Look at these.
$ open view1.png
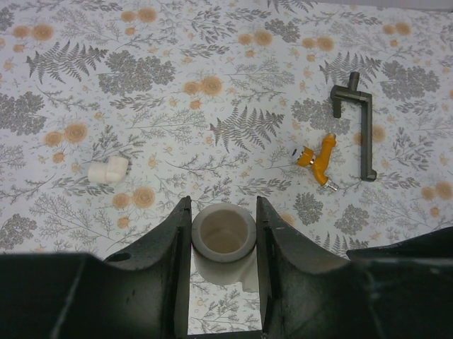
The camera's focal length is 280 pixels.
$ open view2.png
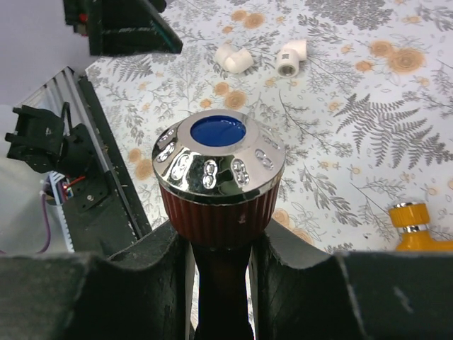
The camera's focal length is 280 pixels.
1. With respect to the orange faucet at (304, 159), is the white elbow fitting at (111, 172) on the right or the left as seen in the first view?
left
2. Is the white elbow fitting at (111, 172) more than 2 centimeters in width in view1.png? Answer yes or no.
yes
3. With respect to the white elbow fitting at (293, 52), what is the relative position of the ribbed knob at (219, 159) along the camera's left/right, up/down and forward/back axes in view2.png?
left 10.9 centimeters, then down 18.4 centimeters, then back 36.3 centimeters
